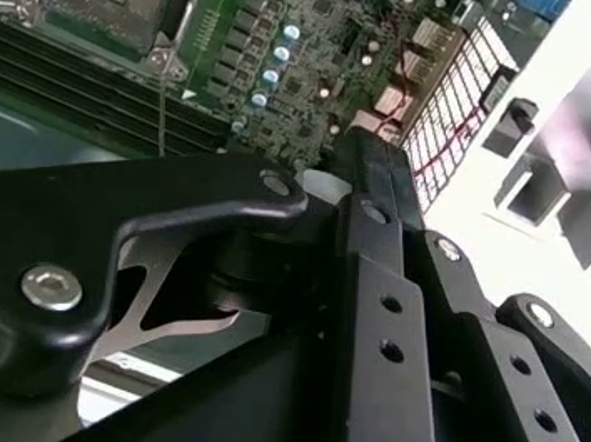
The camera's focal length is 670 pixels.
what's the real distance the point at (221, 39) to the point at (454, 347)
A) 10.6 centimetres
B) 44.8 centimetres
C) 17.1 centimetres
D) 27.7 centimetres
D)
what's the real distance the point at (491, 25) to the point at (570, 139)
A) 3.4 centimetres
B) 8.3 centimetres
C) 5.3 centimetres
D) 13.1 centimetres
D)
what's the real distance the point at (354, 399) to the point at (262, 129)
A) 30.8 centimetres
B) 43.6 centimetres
A)
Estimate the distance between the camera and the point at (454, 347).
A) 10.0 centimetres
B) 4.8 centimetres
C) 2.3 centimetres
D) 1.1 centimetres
A)
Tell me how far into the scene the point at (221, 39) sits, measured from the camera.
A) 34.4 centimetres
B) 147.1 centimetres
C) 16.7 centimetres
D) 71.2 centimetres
A)
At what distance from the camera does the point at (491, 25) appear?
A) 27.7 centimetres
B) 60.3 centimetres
A)
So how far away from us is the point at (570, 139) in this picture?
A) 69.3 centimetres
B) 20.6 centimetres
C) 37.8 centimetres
C)
